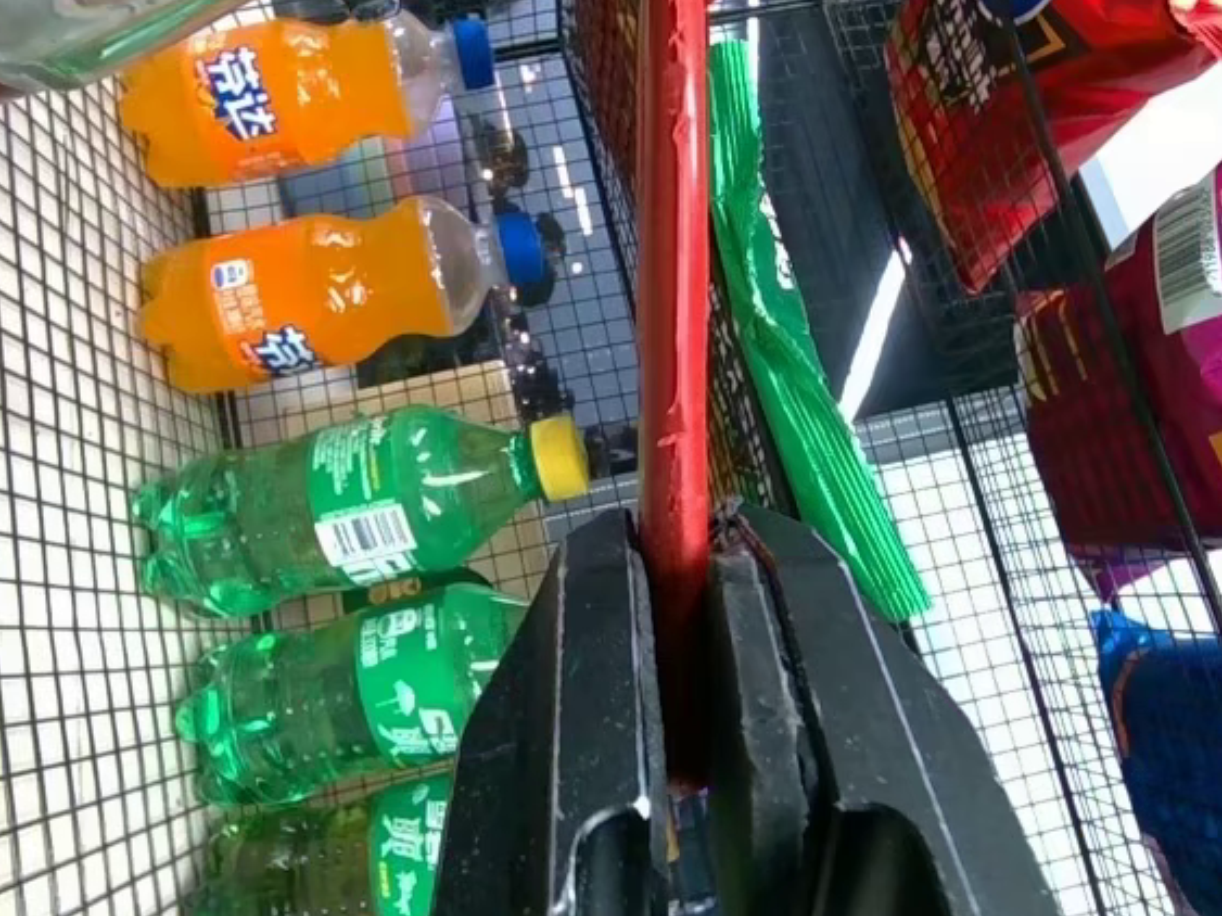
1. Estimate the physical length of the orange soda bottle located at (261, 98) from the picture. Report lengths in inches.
6.2 inches
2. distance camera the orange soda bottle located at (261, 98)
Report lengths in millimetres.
353 millimetres
